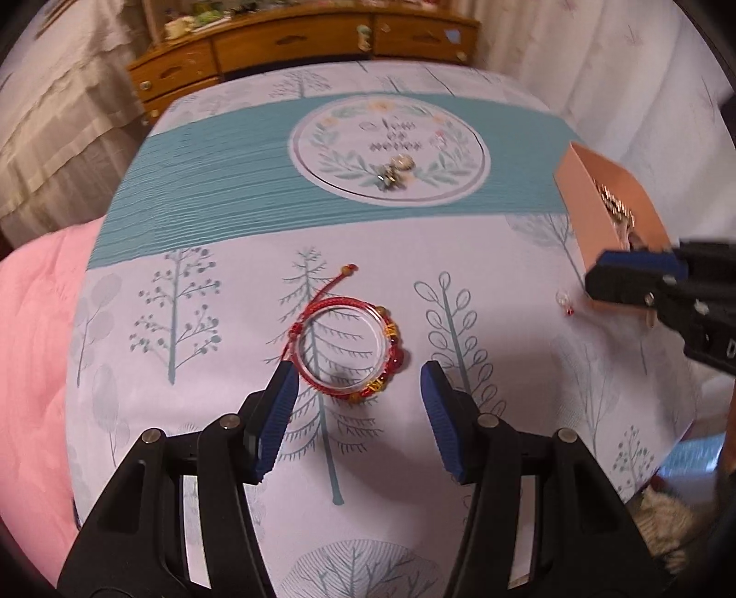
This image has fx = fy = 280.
Operator: For this image, determine the depth of the spot at (x=547, y=375).
Robot: 6.0 inches
Operator: How much distance separates the camera from the spot at (x=564, y=170)?
Robot: 8.6 inches
Operator: what is distance of the spot at (x=549, y=399) to the camera
Robot: 5.7 inches
